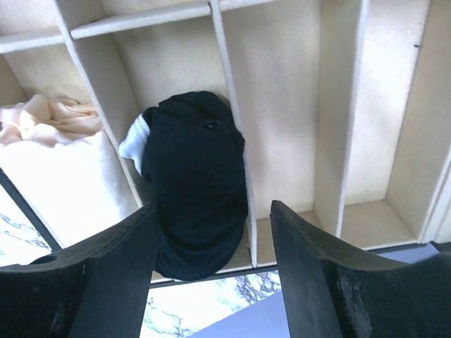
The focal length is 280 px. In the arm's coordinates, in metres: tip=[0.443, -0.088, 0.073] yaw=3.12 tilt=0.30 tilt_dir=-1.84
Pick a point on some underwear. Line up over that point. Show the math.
Underwear: pixel (194, 177)
Going straight down, the gripper lands at: (216, 206)
Gap right in the image ≈ -0.010 m
Gap up in the image ≈ 0.020 m
Image right, in the arm's axes = (cos(yaw), sin(yaw)) = (cos(3.12), sin(3.12)) = (-1.000, 0.022)
Image up, in the arm's axes = (-sin(yaw), cos(yaw)) = (-0.022, -1.000)
Move = gap right · image right + gap up · image up = -0.010 · (-1.000, 0.022) + 0.020 · (-0.022, -1.000) = (0.010, -0.020) m
Goal = tip + move = (0.443, -0.088) + (0.010, -0.020) = (0.453, -0.108) m
Distance to move = √(0.010² + (-0.020)²) = 0.022 m
Lined up before the move (within 0.02 m)? 0.022 ≥ 0.02, so no
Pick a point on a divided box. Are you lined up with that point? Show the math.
Divided box: pixel (296, 127)
Going straight down, the gripper lands at: (216, 206)
Gap right in the image ≈ 0.057 m
Gap up in the image ≈ 0.020 m
Image right, in the arm's axes = (cos(yaw), sin(yaw)) = (cos(3.12), sin(3.12)) = (-1.000, 0.022)
Image up, in the arm's axes = (-sin(yaw), cos(yaw)) = (-0.022, -1.000)
Move = gap right · image right + gap up · image up = 0.057 · (-1.000, 0.022) + 0.020 · (-0.022, -1.000) = (-0.057, -0.019) m
Goal = tip + move = (0.443, -0.088) + (-0.057, -0.019) = (0.386, -0.107) m
Distance to move = √((-0.057)² + (-0.019)²) = 0.060 m
Lined up (within 0.02 m)? 0.060 ≥ 0.02, so no
